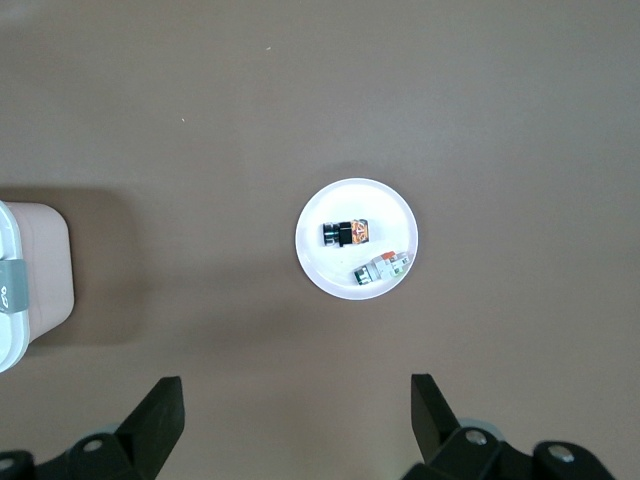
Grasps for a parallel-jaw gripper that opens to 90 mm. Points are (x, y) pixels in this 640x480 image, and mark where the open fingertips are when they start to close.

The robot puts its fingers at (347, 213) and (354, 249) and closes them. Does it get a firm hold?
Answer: Yes

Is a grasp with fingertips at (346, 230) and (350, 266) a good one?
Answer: No

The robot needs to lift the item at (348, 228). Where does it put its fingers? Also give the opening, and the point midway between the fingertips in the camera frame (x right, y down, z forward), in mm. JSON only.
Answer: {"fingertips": [[343, 214], [347, 250]], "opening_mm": 56, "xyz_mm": [36, -13, 596]}

